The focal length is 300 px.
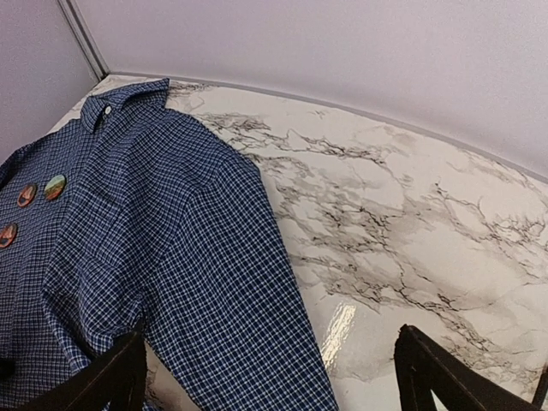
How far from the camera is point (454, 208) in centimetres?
25.9

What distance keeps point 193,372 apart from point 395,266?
0.189 metres

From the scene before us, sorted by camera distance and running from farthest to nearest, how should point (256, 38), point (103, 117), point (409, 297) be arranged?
point (103, 117)
point (256, 38)
point (409, 297)

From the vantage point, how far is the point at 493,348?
17.8 cm

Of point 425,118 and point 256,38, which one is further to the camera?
point 256,38

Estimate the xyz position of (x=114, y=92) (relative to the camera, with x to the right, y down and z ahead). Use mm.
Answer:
(-261, -189, 435)

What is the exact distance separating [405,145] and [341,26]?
15.9 cm

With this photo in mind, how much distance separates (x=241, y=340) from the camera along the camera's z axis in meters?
0.211

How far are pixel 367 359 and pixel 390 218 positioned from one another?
0.131 metres

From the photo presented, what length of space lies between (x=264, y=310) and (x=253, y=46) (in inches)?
13.65

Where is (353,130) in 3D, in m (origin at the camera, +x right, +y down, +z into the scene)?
(0.103, -0.087, 0.335)

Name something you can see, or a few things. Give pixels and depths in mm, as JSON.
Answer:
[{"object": "collar", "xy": [128, 92], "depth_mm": 380}]

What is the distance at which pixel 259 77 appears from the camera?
42.4 cm

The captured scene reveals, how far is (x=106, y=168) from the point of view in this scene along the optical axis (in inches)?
12.50

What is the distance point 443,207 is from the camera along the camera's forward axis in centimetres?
26.2

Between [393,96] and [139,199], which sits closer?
[139,199]

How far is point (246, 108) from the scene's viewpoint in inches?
15.17

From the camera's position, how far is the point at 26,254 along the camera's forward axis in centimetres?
29.4
